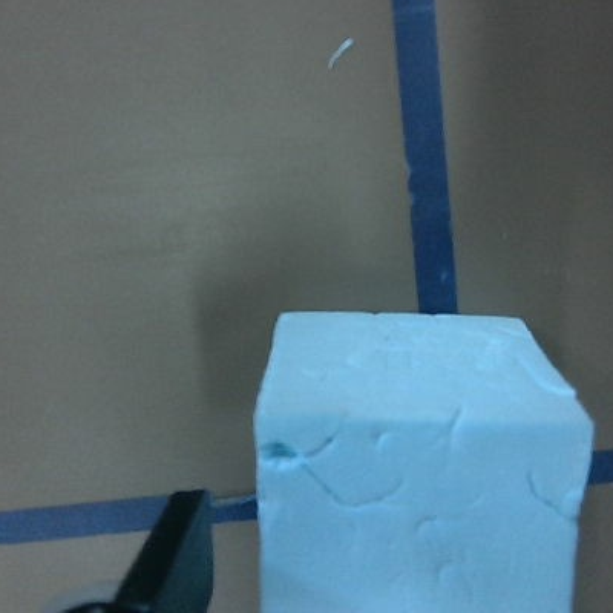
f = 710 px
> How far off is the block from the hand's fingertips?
42 millimetres
